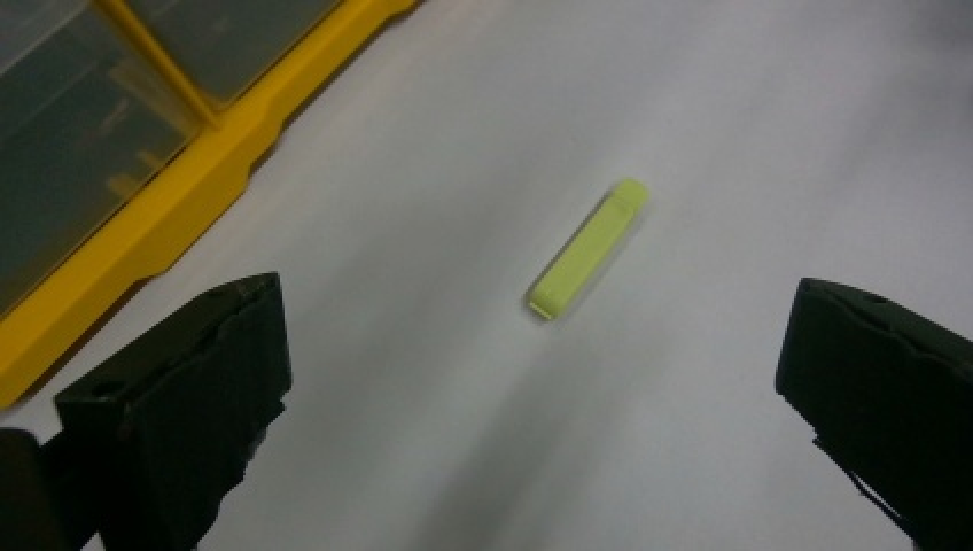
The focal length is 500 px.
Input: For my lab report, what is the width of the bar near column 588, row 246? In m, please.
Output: 0.014 m.
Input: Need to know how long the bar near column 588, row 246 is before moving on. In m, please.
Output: 0.069 m.
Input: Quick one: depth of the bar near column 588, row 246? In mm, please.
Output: 196 mm.
